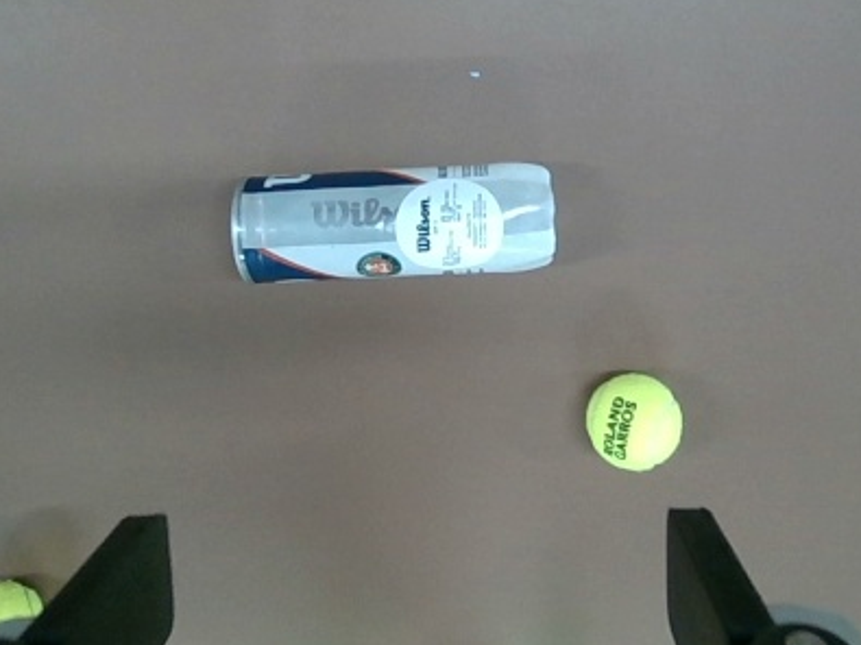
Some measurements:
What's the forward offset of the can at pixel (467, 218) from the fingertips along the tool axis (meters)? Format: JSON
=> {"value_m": 0.386}
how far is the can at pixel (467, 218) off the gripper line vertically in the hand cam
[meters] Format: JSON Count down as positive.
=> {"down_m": -0.014}
